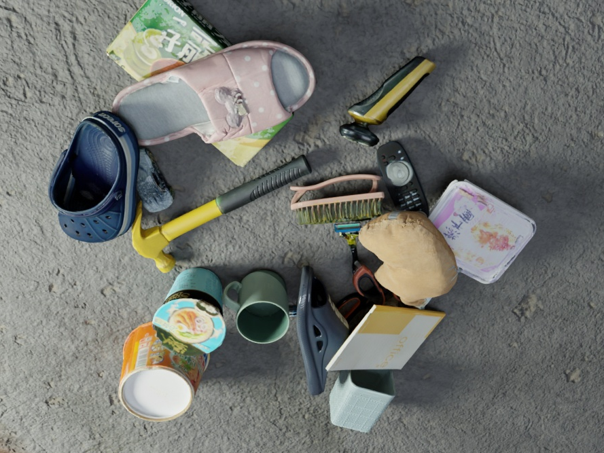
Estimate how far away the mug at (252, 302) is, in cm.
101.6
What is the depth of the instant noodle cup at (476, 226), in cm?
102.0
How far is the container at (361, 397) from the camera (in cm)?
115.2
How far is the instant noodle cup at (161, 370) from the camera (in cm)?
106.6
